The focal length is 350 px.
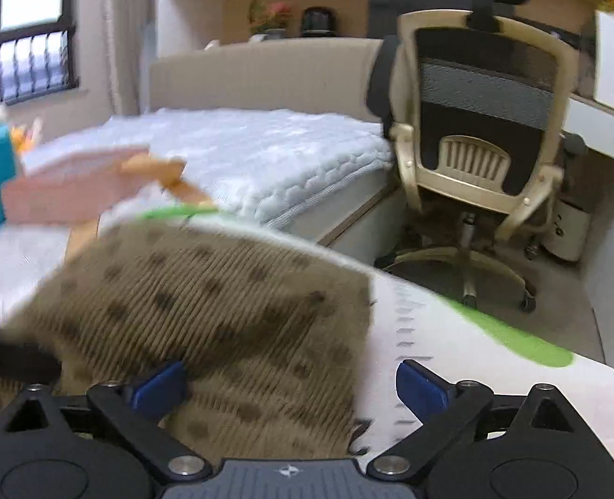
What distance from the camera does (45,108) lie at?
5.804ft

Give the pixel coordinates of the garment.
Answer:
[215, 301]

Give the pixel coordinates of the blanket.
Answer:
[448, 339]

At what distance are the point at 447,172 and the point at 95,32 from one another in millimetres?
2606

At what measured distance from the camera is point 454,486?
0.044 metres

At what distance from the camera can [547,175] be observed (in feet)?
2.330

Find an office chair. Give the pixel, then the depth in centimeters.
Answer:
(481, 143), 80.2 centimeters

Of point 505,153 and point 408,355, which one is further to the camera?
point 505,153

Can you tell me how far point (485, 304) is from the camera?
1.063 metres

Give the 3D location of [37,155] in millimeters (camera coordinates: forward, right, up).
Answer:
(946, -971, 375)

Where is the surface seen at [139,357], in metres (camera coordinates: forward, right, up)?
(0.131, -0.072, -0.045)

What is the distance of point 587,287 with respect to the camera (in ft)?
3.819

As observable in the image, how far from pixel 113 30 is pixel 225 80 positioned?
143.6cm

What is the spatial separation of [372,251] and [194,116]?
3.056ft

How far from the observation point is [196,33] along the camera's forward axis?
5.886ft

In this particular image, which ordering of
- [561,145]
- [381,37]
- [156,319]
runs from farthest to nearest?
[381,37] > [561,145] > [156,319]

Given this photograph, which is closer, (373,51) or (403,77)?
(403,77)

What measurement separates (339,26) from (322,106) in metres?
0.700

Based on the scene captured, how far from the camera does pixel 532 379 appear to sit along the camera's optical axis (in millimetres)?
161

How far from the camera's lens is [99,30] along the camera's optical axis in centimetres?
187.3
